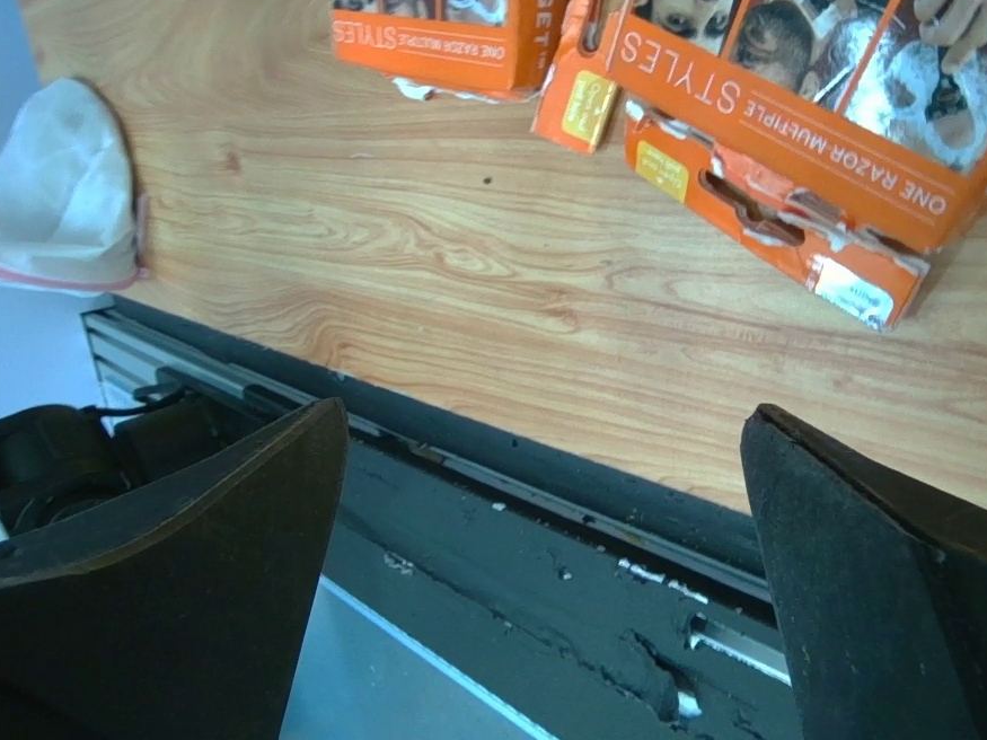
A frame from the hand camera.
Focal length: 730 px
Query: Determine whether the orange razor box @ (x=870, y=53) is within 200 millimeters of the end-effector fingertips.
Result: Yes.
